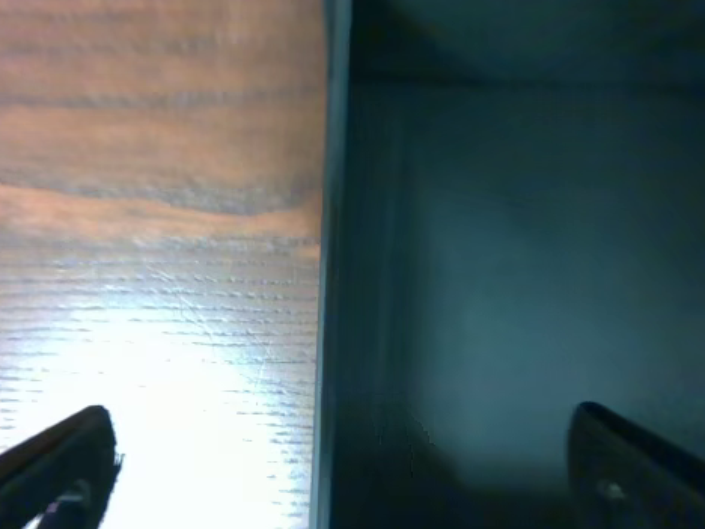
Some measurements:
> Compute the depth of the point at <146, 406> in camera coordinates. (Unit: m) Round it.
Roughly 0.17 meters
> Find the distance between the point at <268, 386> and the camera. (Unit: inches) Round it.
Roughly 7 inches
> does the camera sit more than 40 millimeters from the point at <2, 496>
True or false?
True
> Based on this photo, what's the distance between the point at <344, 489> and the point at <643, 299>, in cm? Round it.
Roughly 12 centimeters
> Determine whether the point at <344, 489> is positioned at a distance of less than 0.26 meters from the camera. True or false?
True
